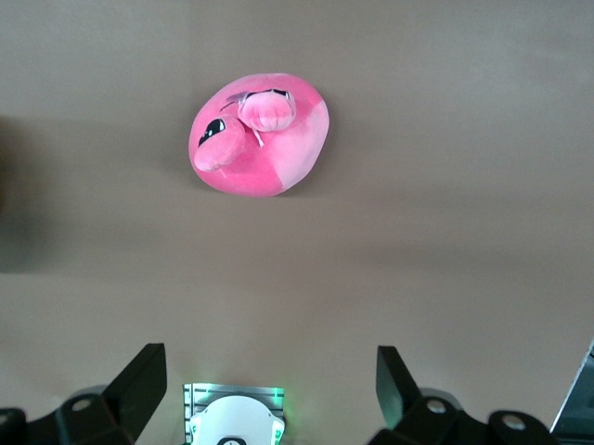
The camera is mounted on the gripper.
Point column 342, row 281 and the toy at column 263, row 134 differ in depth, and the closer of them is the toy at column 263, row 134.
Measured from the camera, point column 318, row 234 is 59.0 centimetres away.
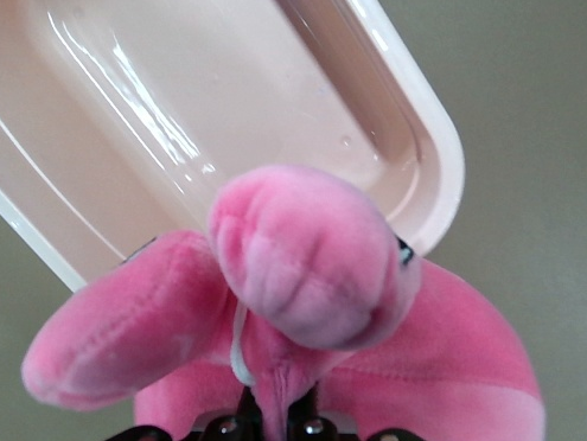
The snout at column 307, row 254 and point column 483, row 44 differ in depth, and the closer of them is the snout at column 307, row 254.
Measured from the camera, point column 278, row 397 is 12.6 centimetres away.
